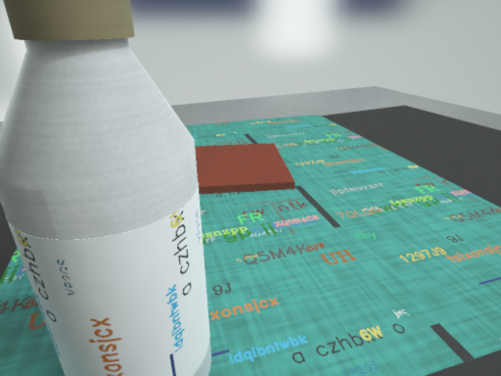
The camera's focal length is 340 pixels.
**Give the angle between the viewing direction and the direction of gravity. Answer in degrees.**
64°.

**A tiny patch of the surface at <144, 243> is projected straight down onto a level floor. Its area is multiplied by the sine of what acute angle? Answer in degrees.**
0°.

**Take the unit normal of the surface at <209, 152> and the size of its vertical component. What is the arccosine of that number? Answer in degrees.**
0°.

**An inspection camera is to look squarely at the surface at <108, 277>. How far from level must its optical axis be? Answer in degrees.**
0°.

